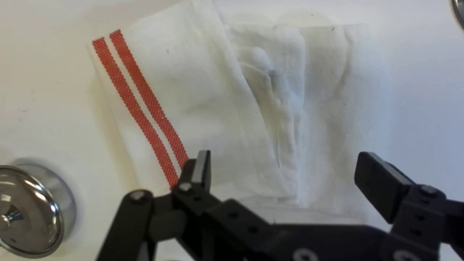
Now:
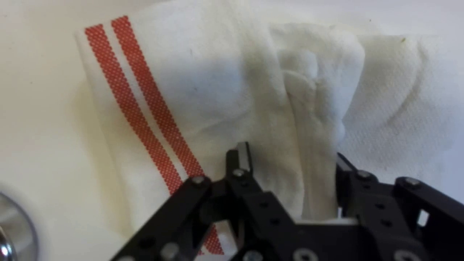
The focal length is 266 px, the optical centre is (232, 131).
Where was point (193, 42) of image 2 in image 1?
[171, 45]
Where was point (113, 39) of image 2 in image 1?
[111, 47]
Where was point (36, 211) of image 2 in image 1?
[72, 179]
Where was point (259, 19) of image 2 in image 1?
[219, 23]
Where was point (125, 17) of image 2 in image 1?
[118, 30]
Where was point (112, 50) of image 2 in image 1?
[111, 55]
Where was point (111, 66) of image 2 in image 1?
[112, 67]
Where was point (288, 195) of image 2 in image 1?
[253, 157]
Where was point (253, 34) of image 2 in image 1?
[215, 36]
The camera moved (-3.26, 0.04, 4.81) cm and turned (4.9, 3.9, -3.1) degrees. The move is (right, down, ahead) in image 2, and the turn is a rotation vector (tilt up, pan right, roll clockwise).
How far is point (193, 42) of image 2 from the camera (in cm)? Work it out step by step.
In image 1: (171, 45)
Lens distortion: small
Without the rotation = (171, 45) rotated by (-4.9, -3.9, 3.1) degrees = (157, 65)
Disparity in x = 157 − 193 = -36 px
Pixels from centre = 157 − 232 = -75 px
Depth = (focal length × move right − pixels from centre × move ahead) / disparity = (266 × (-3.26) − (-75) × 4.81) / (-36) = (-867.16 − (-360.75)) / (-36) = -506.41 / (-36) = 14.1 cm
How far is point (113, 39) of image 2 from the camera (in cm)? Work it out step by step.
In image 1: (111, 47)
Lens distortion: small
Without the rotation = (111, 47) rotated by (-4.9, -3.9, 3.1) degrees = (96, 62)
Disparity in y = 62 − 39 = 23 px
Pixels from centre = 62 − 131 = -69 px
Depth = (focal length × move down − pixels from centre × move ahead) / disparity = (266 × 0.04 − (-69) × 4.81) / 23 = (10.64 − (-331.89)) / 23 = 342.53 / 23 = 14.9 cm
